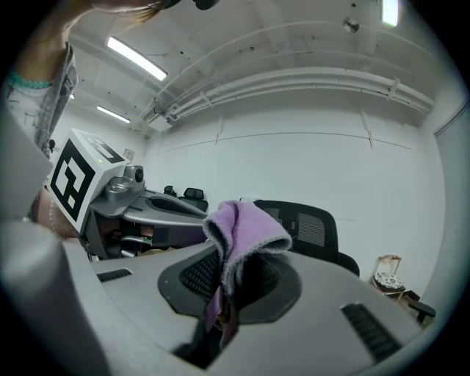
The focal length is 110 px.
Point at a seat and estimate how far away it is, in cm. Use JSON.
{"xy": [193, 196], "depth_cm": 177.1}
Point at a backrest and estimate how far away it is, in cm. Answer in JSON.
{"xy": [311, 226], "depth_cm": 27.2}
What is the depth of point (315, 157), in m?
1.18
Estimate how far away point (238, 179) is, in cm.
160.9
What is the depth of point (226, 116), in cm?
198.8
